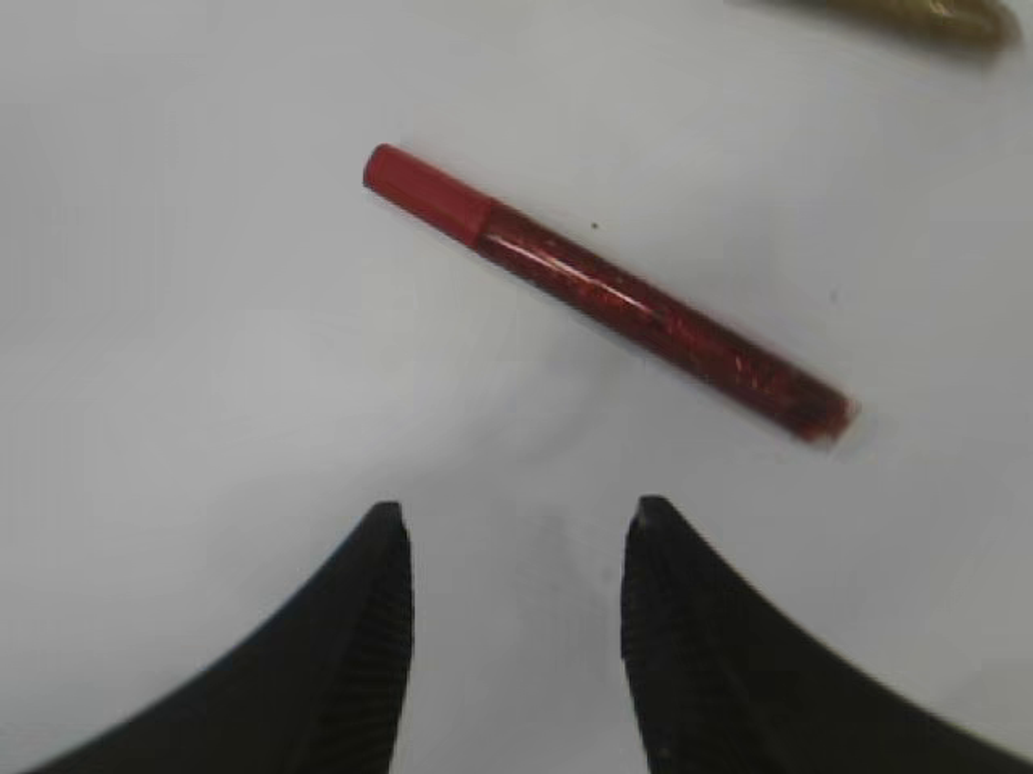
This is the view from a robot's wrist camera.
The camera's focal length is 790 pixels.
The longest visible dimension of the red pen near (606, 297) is 13cm.
